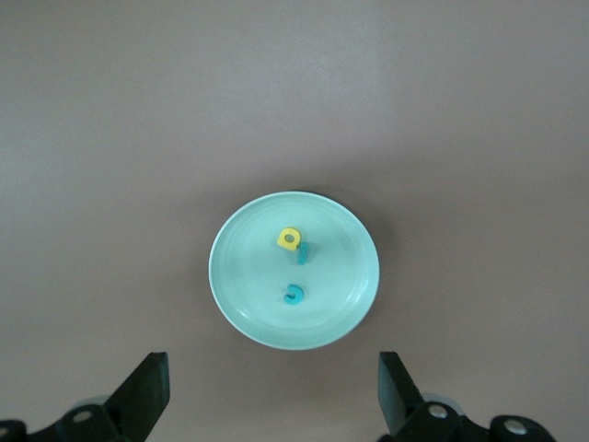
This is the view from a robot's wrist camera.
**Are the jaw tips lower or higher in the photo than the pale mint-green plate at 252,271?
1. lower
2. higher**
1.

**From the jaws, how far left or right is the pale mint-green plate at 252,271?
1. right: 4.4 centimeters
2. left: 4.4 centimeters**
2.

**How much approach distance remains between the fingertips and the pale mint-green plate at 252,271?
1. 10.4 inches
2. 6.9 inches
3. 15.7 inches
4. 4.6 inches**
1.

